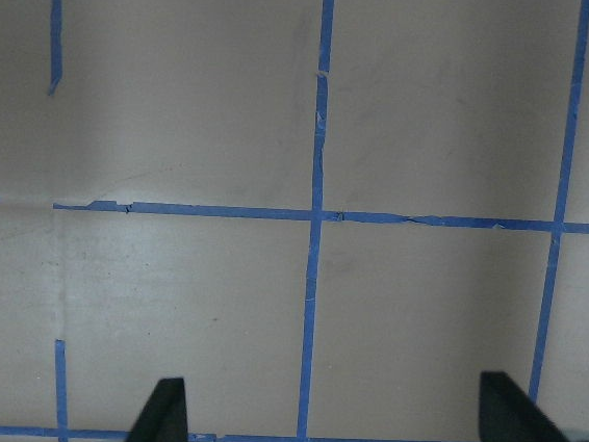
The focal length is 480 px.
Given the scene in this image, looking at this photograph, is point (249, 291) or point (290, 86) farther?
point (249, 291)

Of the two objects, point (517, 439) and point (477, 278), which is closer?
point (517, 439)

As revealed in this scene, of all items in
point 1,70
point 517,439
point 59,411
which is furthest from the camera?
point 59,411

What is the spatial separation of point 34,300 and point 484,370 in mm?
459

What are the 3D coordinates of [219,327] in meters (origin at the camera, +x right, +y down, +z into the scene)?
(-0.076, 0.106, 0.486)

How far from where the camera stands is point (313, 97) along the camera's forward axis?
44.3cm

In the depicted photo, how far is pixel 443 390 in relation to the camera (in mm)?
506

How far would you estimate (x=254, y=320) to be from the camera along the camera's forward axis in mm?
486

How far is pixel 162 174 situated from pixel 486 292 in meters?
0.34

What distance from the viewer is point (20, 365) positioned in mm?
487

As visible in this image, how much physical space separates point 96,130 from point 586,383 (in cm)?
55.6

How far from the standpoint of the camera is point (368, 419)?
1.674 ft

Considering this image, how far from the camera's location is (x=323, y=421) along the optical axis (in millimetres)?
509

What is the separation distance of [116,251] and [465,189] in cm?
34.2

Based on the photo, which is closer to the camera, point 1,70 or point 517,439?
point 517,439

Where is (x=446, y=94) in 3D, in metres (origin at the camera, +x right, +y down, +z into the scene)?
(0.141, -0.117, 0.446)

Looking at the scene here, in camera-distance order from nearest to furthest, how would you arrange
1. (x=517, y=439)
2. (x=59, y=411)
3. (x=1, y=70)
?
(x=517, y=439) < (x=1, y=70) < (x=59, y=411)

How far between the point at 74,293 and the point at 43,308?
3.5 centimetres

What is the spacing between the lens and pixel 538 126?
1.489 feet

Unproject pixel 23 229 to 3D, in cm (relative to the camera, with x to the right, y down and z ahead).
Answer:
(-25.9, 0.8, 46.1)

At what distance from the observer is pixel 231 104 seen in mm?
443

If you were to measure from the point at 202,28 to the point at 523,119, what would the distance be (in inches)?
12.12

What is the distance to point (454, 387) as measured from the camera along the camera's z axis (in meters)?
0.51
